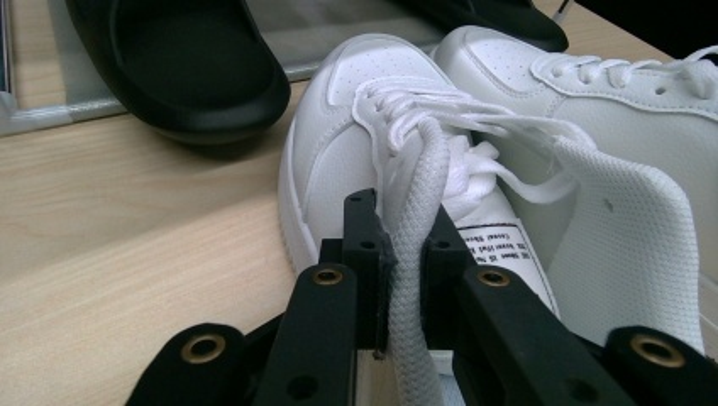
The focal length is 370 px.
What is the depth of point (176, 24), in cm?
23.4
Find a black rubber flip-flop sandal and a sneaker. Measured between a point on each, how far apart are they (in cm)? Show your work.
Black rubber flip-flop sandal: at (190, 70), depth ~ 20.3 cm
Sneaker: at (385, 122), depth ~ 15.0 cm
Offset across the image ~ 11.2 cm
Depth offset = 20.3 - 15.0 = 5.3 cm
Straight-line distance = sqrt(offset across the image**2 + depth offset**2) = sqrt(11.2**2 + 5.3**2) = 12.4 cm
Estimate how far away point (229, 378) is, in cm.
5.4
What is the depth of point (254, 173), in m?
0.213
